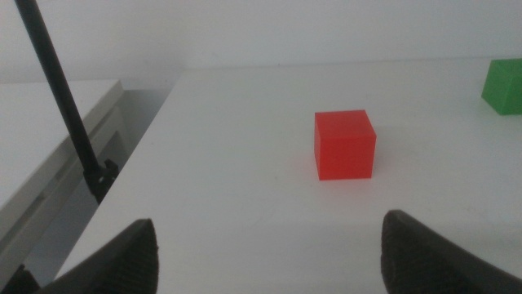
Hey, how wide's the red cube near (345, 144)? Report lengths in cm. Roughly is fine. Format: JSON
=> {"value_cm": 6}
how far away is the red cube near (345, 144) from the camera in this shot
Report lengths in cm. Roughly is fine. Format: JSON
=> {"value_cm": 34}
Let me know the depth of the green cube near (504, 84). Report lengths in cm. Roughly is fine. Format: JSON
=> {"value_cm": 44}
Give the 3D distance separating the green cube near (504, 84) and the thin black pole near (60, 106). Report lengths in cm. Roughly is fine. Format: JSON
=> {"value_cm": 52}
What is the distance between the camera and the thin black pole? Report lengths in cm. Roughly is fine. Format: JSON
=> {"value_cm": 43}
